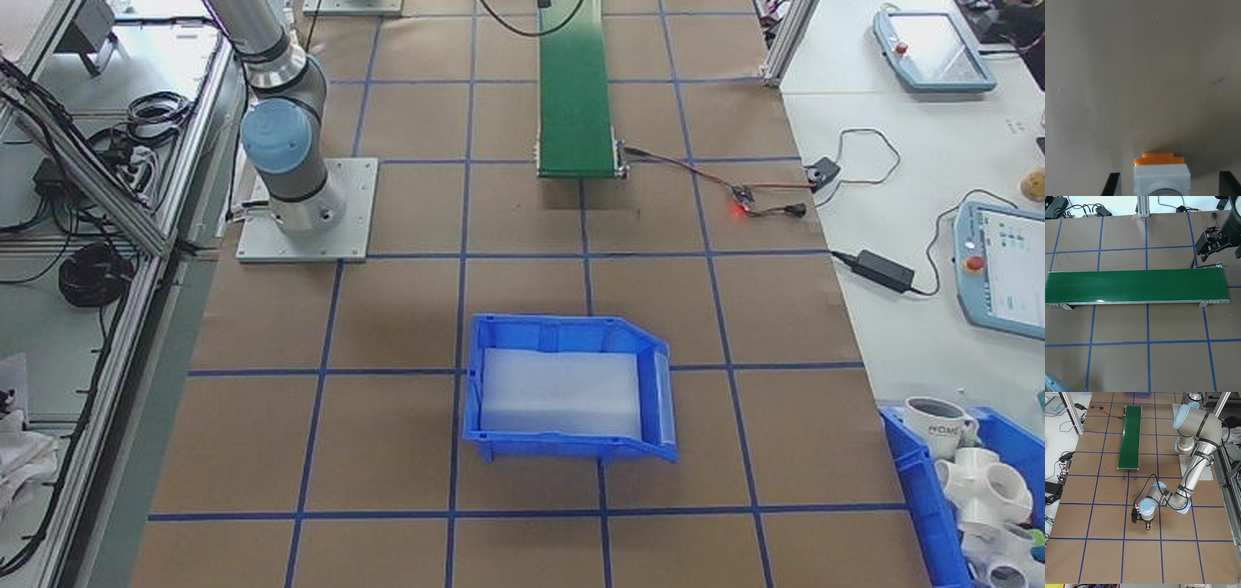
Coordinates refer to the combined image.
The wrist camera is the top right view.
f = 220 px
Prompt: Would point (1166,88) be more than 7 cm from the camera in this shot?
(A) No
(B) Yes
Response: (B) Yes

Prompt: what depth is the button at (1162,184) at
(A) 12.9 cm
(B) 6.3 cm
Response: (A) 12.9 cm

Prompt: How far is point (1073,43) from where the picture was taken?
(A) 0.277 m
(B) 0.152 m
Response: (B) 0.152 m

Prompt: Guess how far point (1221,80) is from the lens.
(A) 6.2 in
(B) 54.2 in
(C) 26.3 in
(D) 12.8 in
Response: (A) 6.2 in

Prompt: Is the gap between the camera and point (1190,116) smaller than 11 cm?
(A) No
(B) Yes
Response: (A) No

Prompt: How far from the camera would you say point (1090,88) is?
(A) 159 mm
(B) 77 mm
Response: (A) 159 mm

